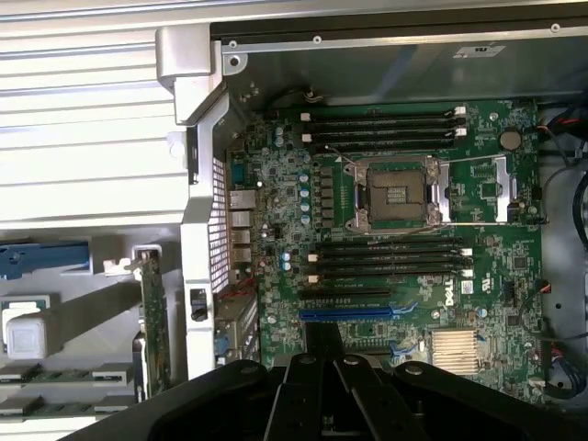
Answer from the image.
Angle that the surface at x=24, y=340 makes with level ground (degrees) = 3
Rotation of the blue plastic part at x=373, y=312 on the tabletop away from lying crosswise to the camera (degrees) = 4
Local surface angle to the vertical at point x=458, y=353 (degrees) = 88
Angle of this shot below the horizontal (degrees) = 85
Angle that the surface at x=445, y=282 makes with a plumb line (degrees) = 85
